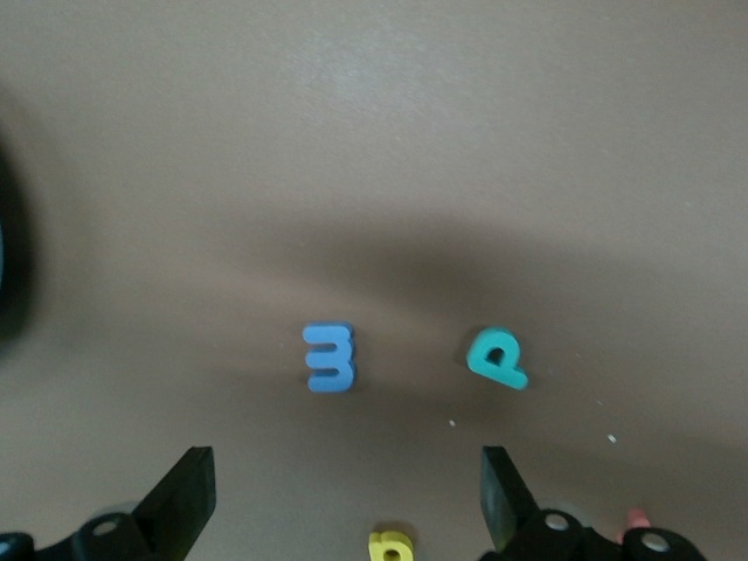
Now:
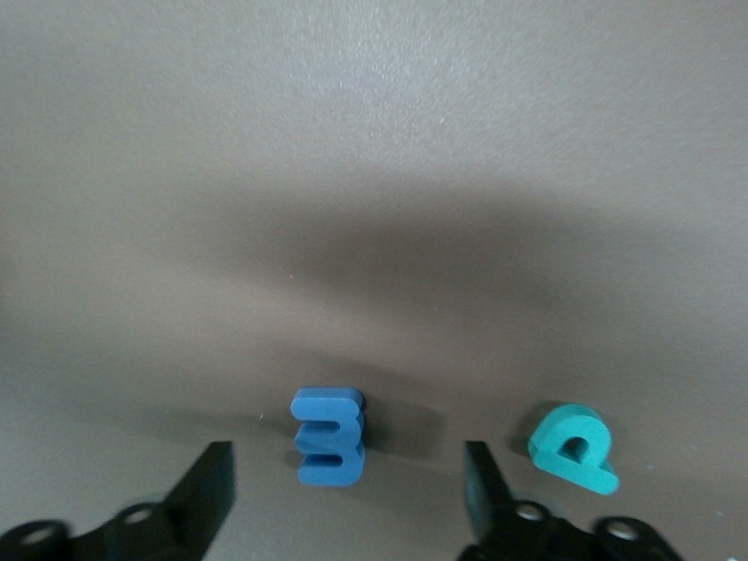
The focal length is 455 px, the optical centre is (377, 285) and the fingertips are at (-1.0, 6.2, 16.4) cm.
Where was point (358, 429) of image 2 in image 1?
[350, 349]
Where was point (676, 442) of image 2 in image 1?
[566, 352]
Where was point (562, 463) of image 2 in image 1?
[488, 367]
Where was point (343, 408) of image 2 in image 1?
[339, 334]
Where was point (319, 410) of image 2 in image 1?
[323, 336]
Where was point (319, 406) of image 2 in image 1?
[323, 333]
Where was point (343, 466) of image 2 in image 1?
[339, 376]
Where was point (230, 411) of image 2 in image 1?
[259, 346]
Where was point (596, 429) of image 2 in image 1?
[509, 342]
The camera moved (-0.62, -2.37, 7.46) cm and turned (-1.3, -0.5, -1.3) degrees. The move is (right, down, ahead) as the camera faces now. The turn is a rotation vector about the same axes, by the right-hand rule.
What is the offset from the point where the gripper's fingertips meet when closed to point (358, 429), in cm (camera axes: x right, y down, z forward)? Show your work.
Same point in image 1: (350, 349)
Lens distortion: small
Without the rotation = (350, 349) rotated by (1.3, 0.5, 1.3) degrees = (353, 338)
Disparity in y = 338 - 429 = -91 px
Pixels from centre = 338 - 285 = 53 px
Depth = (focal length · move down - pixels from centre · move ahead) / disparity = (455 · (-2.37) - 53 · 7.46) / (-91) = (-1078.35 - 395.38) / (-91) = -1473.73 / (-91) = 16.2 cm
Right of the camera = (x - centre x) · depth / focal length = (358 - 377) · 16.2 / 455 = -0.7 cm
Down from the camera = (y - centre y) · depth / focal length = (429 - 285) · 16.2 / 455 = 5.1 cm
Offset = (right, down, depth) - fingertips = (-0.7, 5.1, 16.2) - (-1.0, 6.2, 16.4) = (0.3, -1.1, -0.2) cm
Is that point where the fingertips would close? maybe
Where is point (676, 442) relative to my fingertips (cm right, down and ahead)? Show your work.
Same point in image 1: (566, 352)
Lens distortion: small
Without the rotation = (566, 352) rotated by (1.3, 0.5, 1.3) degrees = (569, 346)
Disparity in x = 569 - 676 = -107 px
Pixels from centre = 569 - 377 = 192 px
Depth = (focal length · move right - pixels from centre · move ahead) / disparity = (455 · (-0.62) - 192 · 7.46) / (-107) = (-282.1 - 1432.32) / (-107) = -1714.42 / (-107) = 16.0 cm
Right of the camera = (x - centre x) · depth / focal length = (676 - 377) · 16.0 / 455 = 10.5 cm
Down from the camera = (y - centre y) · depth / focal length = (442 - 285) · 16.0 / 455 = 5.5 cm
Offset = (right, down, depth) - fingertips = (10.5, 5.5, 16.0) - (-1.0, 6.2, 16.4) = (11.5, -0.7, -0.4) cm
Is that point where the fingertips would close? no
